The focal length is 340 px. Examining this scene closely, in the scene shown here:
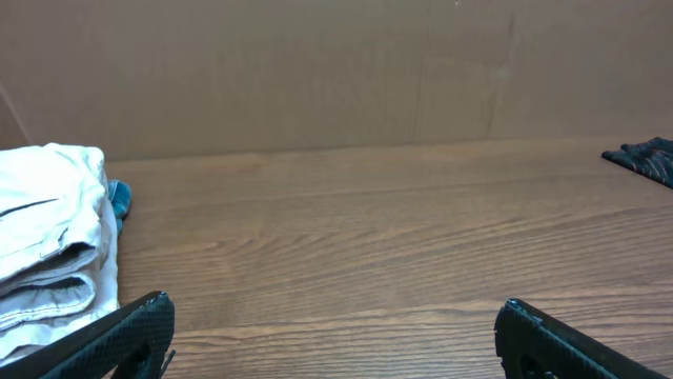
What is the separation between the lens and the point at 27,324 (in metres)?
0.237

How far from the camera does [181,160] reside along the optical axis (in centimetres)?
58.4

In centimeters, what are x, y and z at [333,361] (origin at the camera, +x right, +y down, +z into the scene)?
(-0.3, 13.1, 26.2)

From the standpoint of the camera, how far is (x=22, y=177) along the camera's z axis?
31.6 cm

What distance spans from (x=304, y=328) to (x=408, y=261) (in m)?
0.131

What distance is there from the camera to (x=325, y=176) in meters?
0.527

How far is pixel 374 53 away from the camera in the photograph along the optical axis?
1.802ft

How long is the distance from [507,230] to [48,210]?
1.522 feet

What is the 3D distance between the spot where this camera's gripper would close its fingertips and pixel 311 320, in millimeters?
216

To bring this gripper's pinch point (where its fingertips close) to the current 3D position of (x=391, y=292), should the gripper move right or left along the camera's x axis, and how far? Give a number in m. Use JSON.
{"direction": "right", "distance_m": 0.052}

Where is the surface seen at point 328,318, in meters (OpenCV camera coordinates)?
(-0.008, 0.111, 0.297)

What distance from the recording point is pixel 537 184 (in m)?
0.496

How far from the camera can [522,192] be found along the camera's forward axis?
0.479 meters

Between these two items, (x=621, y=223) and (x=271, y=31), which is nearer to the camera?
(x=621, y=223)

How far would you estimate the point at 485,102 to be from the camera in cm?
61.2

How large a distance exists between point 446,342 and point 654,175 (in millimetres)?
477

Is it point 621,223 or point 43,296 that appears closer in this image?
point 43,296

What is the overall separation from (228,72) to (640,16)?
0.687 m

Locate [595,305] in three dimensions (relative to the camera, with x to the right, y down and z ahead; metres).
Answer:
(0.232, 0.104, 0.304)

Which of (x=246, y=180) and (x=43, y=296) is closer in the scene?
(x=43, y=296)

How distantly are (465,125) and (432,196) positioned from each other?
227mm

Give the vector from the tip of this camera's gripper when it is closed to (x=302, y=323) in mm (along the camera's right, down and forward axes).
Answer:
(-29, 80, 197)

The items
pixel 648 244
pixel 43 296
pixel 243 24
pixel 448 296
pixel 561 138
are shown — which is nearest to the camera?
pixel 43 296

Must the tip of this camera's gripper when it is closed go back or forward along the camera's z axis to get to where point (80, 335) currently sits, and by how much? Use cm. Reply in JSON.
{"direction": "back", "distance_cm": 2.9}

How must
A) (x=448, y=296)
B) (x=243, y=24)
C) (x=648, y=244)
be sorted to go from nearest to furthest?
(x=448, y=296), (x=648, y=244), (x=243, y=24)

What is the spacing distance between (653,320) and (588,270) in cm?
6.4

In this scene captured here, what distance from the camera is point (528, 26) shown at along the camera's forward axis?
554mm
